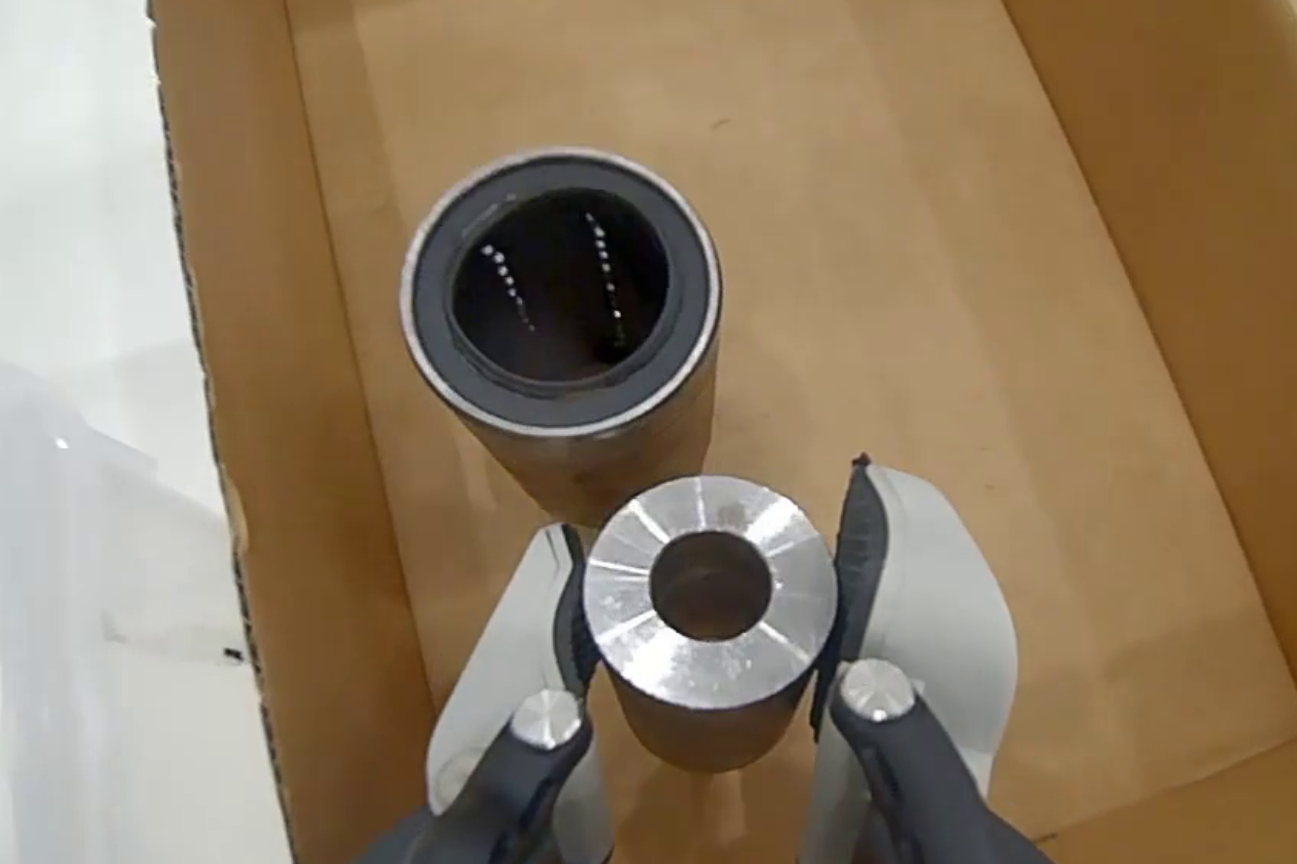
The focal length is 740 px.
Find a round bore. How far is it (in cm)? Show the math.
Location: (709, 669)
Edge pixels: (608, 667), (831, 567)
Size in pixels = sqrt((831 - 608)**2 + (667 - 567)**2) = 244 px
True size ~ 3.6 cm
Distance from the camera = focal length * true size / size in pixels = 740 * 3.6 / 244 = 10.9 cm
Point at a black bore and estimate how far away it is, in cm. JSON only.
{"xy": [563, 327], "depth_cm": 14.2}
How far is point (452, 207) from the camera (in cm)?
11.8
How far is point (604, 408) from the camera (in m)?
0.112
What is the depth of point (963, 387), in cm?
18.5
